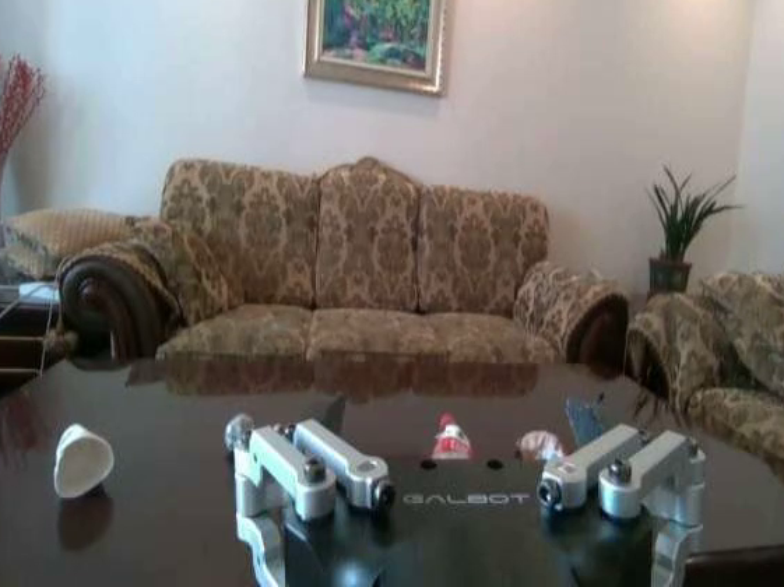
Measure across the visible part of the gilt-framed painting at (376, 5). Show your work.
Actual size ≈ 79.7 cm
Endpoints: (307, 2), (445, 8)
Apparent size = √((445 − 307)² + (8 − 2)²) = 138 px
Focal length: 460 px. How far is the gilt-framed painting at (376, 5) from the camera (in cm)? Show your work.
Depth = focal length × actual size / apparent size = 460 × 79.7 / 138 = 265.7 cm
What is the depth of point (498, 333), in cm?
210.2
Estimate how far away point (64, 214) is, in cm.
206.0
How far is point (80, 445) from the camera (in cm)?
72.8
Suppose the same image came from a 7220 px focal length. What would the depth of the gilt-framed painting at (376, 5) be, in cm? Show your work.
Depth = focal length × actual size / apparent size = 7220 × 79.7 / 138 = 4169.8 cm
